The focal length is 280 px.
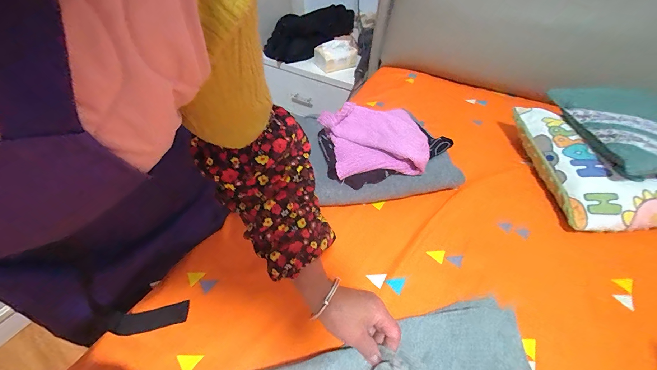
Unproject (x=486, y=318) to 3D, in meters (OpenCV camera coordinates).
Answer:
(0.210, 0.178, 0.373)

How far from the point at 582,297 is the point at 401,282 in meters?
0.273

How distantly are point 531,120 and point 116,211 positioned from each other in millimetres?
799

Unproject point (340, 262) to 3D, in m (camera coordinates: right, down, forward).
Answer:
(0.020, 0.126, 0.455)

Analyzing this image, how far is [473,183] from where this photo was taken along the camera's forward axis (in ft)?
1.893

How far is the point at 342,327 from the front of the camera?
310 millimetres

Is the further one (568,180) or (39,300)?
(568,180)

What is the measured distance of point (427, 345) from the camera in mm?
354

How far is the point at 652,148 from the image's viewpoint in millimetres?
461

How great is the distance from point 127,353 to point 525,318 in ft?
1.750

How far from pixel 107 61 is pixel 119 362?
15.27 inches

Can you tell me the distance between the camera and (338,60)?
1008mm

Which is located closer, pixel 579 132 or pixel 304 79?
pixel 579 132

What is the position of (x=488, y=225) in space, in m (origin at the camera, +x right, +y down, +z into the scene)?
(0.288, 0.074, 0.504)

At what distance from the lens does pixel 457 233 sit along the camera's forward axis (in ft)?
1.617

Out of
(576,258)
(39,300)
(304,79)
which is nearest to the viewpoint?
(39,300)

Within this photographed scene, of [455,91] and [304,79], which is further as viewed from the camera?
[304,79]

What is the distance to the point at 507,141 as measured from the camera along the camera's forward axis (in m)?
0.671

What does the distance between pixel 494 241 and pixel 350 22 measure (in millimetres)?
957

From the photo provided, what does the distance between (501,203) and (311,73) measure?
788 millimetres

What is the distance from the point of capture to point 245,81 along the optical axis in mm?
222

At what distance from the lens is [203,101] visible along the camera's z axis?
22.3cm

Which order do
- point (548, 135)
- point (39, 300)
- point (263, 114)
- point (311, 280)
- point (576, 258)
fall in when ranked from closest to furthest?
point (263, 114) < point (311, 280) < point (39, 300) < point (576, 258) < point (548, 135)
